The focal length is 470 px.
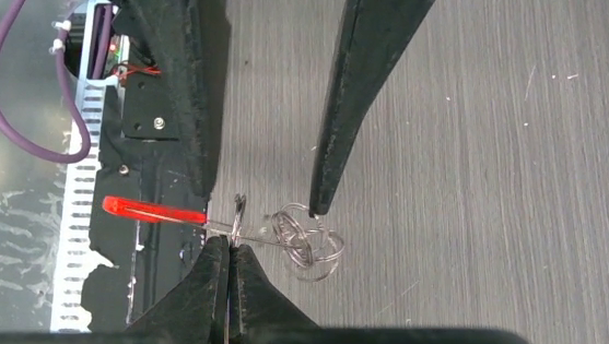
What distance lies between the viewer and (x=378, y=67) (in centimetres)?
11.8

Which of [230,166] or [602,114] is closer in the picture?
[230,166]

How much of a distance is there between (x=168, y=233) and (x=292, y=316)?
0.334 m

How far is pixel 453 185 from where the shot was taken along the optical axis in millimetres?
441

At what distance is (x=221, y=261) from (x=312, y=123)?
33.0cm

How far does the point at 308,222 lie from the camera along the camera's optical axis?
41.8 centimetres

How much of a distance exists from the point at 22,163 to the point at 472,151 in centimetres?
40.8

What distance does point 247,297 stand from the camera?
0.094 metres

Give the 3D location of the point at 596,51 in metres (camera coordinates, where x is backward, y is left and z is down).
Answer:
(-0.488, -0.271, -0.112)

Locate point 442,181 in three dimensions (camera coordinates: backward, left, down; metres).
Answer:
(-0.440, -0.120, 0.009)

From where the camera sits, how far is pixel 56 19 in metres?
0.435

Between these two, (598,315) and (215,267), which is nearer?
(215,267)

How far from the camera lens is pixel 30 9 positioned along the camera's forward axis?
435 millimetres

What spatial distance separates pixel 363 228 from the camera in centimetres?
42.2

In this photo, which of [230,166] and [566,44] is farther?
[566,44]

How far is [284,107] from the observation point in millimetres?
441

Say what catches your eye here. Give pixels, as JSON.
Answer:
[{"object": "keyring", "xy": [304, 242]}]

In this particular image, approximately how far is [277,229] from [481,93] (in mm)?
229
